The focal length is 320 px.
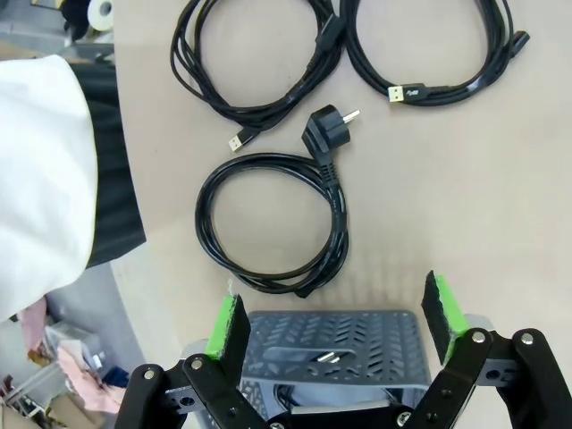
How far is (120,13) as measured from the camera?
12.55 inches

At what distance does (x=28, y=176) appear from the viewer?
0.889 ft

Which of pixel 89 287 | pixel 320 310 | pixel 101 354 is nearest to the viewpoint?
pixel 320 310

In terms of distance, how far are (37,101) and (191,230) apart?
250 millimetres

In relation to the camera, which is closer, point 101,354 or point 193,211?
point 193,211

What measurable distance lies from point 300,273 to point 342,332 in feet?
0.230

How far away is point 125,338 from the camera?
6.214 ft

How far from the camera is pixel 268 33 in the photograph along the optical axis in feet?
0.930

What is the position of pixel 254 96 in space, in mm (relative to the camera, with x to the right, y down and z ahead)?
(-33, -122, 304)

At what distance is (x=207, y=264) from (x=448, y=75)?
1.064 ft

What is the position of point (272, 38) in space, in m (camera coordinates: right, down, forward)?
(-0.015, -0.177, 0.284)

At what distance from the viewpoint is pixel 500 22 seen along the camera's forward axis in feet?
0.683

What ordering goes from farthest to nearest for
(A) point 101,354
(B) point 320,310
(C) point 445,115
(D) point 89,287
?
(A) point 101,354 → (D) point 89,287 → (B) point 320,310 → (C) point 445,115

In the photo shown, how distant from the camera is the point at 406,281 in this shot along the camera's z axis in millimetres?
309

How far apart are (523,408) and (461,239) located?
9.45 inches

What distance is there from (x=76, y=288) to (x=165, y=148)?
7.072 feet

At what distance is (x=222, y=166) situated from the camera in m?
0.320

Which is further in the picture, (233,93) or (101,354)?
(101,354)

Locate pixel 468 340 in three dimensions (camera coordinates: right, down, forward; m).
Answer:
(0.058, 0.039, 0.087)

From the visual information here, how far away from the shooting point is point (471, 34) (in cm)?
23.1

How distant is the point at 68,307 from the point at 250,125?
8.188ft

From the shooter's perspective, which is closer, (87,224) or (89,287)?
(87,224)

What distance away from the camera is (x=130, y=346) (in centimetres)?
190.7
